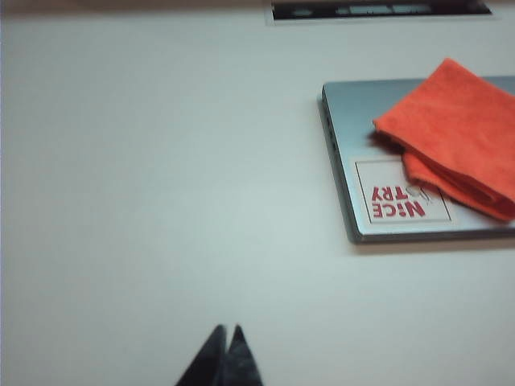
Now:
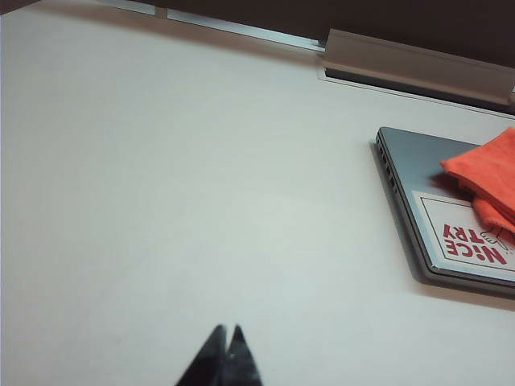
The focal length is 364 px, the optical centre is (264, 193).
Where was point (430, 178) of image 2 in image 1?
[367, 136]
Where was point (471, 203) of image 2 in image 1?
[402, 156]
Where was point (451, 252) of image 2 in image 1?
[376, 215]
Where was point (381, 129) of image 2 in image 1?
[324, 86]
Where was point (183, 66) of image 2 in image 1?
[129, 51]
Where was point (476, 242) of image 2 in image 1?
[401, 199]
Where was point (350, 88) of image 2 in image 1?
[297, 30]
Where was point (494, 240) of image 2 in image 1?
[418, 192]
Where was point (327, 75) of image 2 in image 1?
[275, 16]
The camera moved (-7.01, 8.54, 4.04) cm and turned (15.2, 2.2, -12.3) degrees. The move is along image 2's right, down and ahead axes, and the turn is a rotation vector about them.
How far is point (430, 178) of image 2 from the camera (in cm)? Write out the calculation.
In image 1: (367, 136)
Lens distortion: small
With the camera's turn undone = (367, 136) rotated by (-15.2, -2.2, 12.3) degrees = (352, 254)
Shift in x = 352 − 430 = -78 px
Pixels from centre = 352 − 264 = 88 px
Depth = (focal length × move right − pixels from centre × move ahead) / shift = (364 × (-7.01) − 88 × 4.04) / (-78) = (-2551.64 − 355.52) / (-78) = -2907.16 / (-78) = 37.3 cm
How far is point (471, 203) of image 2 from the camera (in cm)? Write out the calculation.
In image 1: (402, 156)
Lens distortion: small
With the camera's turn undone = (402, 156) rotated by (-15.2, -2.2, 12.3) degrees = (383, 282)
Shift in x = 383 − 471 = -88 px
Pixels from centre = 383 − 264 = 119 px
Depth = (focal length × move right − pixels from centre × move ahead) / shift = (364 × (-7.01) − 119 × 4.04) / (-88) = (-2551.64 − 480.76) / (-88) = -3032.4 / (-88) = 34.5 cm
